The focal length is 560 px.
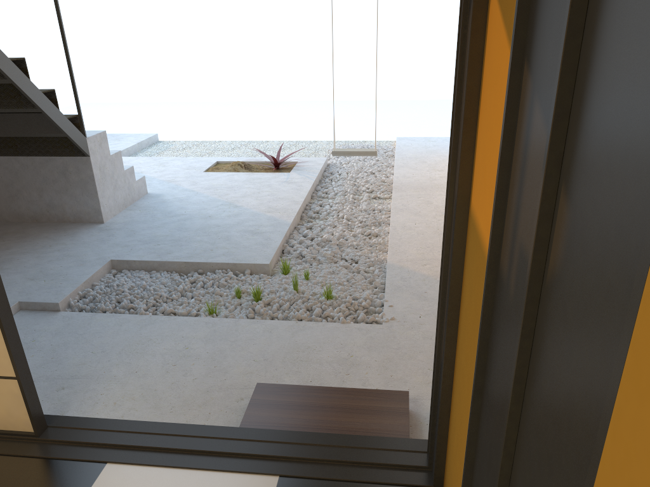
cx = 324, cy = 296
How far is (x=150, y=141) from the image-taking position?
851cm

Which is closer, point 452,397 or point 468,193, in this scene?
point 468,193

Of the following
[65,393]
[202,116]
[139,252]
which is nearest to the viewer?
[65,393]

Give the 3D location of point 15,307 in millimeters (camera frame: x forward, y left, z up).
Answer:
(3521, 1944, -68)

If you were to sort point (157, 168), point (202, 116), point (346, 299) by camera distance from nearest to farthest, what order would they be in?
point (346, 299), point (157, 168), point (202, 116)

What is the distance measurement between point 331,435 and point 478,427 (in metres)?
0.95

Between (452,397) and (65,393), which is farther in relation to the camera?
(65,393)

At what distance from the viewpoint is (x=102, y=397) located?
8.89 ft

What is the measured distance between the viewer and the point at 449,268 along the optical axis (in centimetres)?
165

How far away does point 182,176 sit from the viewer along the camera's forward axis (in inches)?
248

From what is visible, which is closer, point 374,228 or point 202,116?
point 374,228

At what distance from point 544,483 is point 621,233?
390 mm

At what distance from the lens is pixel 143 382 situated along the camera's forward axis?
2820 millimetres

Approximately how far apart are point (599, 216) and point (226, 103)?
59.6 ft

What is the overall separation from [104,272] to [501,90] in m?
3.54

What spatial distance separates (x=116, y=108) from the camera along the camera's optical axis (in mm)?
17039

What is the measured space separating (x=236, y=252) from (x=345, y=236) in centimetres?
98

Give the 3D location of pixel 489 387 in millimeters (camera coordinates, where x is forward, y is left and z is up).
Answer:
(1221, -359, -198)

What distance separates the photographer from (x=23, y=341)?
3.21 metres

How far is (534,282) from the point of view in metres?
0.81

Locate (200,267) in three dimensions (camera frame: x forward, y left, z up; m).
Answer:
(4.07, 0.90, 0.21)

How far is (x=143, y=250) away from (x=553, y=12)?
388 centimetres

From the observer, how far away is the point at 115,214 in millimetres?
5080
